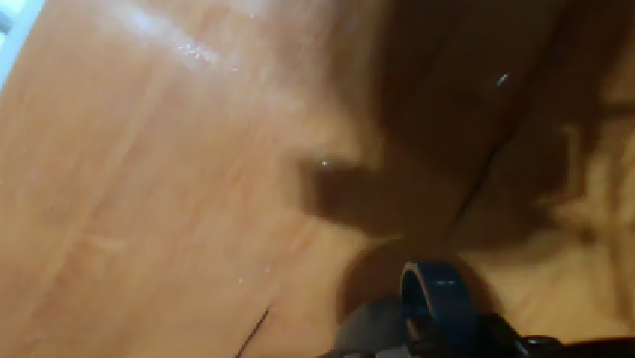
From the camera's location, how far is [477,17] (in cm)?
31.7

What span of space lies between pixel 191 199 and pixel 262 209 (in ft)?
0.117

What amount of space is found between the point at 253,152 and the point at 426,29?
4.02 inches

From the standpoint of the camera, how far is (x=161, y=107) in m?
0.325

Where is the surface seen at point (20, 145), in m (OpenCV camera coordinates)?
(-0.141, -0.016, 0.328)

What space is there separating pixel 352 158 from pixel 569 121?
0.110 m

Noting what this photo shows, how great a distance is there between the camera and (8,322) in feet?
1.187

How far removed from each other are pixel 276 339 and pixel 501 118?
16.9 cm

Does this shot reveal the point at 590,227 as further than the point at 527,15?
Yes

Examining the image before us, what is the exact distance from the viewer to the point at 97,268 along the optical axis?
0.353 meters

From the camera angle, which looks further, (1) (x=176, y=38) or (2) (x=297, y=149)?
(2) (x=297, y=149)

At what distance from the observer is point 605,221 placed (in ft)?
1.174

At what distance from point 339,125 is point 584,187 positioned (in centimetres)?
13.3

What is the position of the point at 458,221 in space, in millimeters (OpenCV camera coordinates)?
(74, 22, 354)

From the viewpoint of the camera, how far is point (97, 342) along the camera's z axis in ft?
1.209

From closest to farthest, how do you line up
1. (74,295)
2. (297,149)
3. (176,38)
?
1. (176,38)
2. (297,149)
3. (74,295)

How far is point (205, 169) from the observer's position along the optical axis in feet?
1.106

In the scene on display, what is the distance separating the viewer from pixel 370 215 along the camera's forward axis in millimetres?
350

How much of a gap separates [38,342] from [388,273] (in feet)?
0.621

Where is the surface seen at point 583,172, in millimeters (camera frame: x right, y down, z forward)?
(137, -3, 347)

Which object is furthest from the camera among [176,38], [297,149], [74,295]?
[74,295]

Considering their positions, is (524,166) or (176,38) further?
(524,166)

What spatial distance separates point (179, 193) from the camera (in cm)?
34.1
